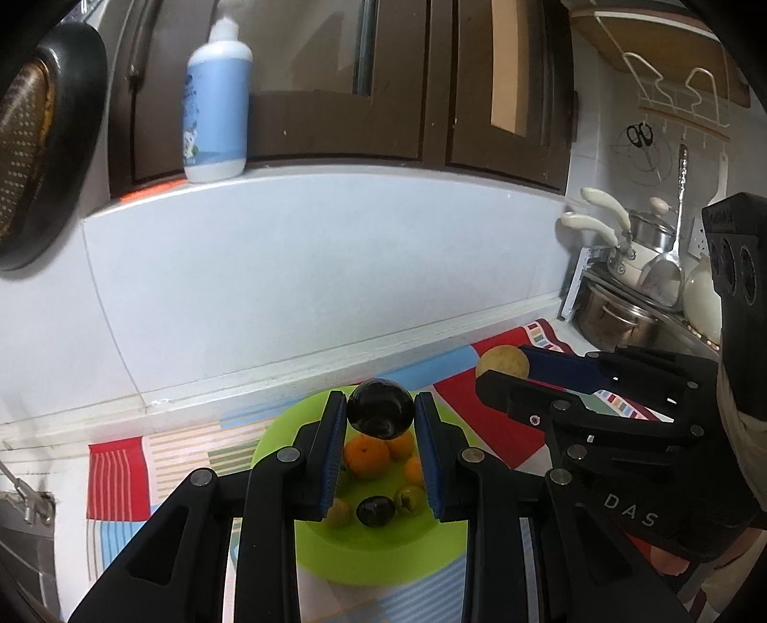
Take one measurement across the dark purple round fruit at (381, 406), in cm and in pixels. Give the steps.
Physical size ≈ 2.6 cm
Opposite edges: (370, 437), (391, 380)
Apparent size = √((391 - 370)² + (437 - 380)²) = 61 px
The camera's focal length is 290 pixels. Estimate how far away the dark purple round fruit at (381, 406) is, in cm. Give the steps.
Depth = focal length · physical size / apparent size = 290 · 2.6 / 61 = 12.4 cm
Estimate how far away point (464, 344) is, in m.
0.413
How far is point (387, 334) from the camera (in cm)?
35.7
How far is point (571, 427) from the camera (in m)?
0.083
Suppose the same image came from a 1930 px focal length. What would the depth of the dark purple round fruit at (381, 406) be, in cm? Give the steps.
Depth = focal length · physical size / apparent size = 1930 · 2.6 / 61 = 82.3 cm
